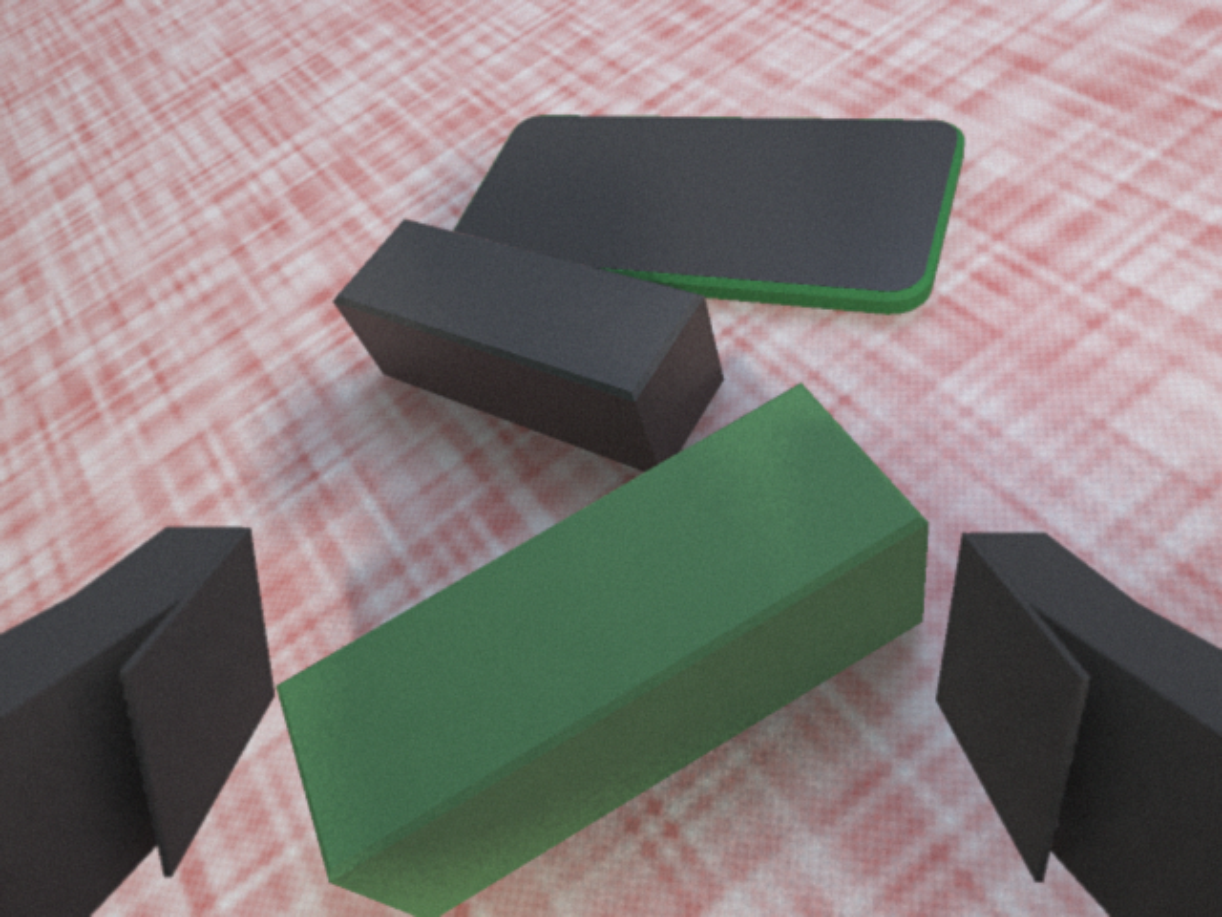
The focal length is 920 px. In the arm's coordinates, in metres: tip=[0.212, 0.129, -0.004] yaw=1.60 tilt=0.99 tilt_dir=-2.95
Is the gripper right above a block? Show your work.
Block: at (602, 656)
Where the gripper would land if lowered straight down: (726, 820)
Gap right in the picture ≈ -0.013 m
Gap up in the picture ≈ 0.018 m
Picture right, in the arm's axes = (cos(yaw), sin(yaw)) = (cos(1.60), sin(1.60)) = (-0.029, 1.000)
Picture up, in the arm's axes = (-sin(yaw), cos(yaw)) = (-1.000, -0.029)
Move = gap right × picture right + gap up × picture up = -0.013 × (-0.029, 1.000) + 0.018 × (-1.000, -0.029) = (-0.018, -0.014) m
New position = tip + move = (0.212, 0.129) + (-0.018, -0.014) = (0.194, 0.115) m
Length of the move = √((-0.018)² + (-0.014)²) = 0.023 m
Lined up (within 0.02 m)? 0.023 ≥ 0.02, so no
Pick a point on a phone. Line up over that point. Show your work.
Phone: at (734, 203)
Where the gripper would land if lowered straight down: (726, 820)
Gap right in the picture ≈ 0.016 m
Gap up in the picture ≈ 0.168 m
Picture right, in the arm's axes = (cos(yaw), sin(yaw)) = (cos(1.60), sin(1.60)) = (-0.029, 1.000)
Picture up, in the arm's axes = (-sin(yaw), cos(yaw)) = (-1.000, -0.029)
Move = gap right × picture right + gap up × picture up = 0.016 × (-0.029, 1.000) + 0.168 × (-1.000, -0.029) = (-0.168, 0.011) m
New position = tip + move = (0.212, 0.129) + (-0.168, 0.011) = (0.044, 0.140) m
Length of the move = √((-0.168)² + 0.011²) = 0.168 m
Already lined up (within 0.02 m)? 0.168 ≥ 0.02, so no
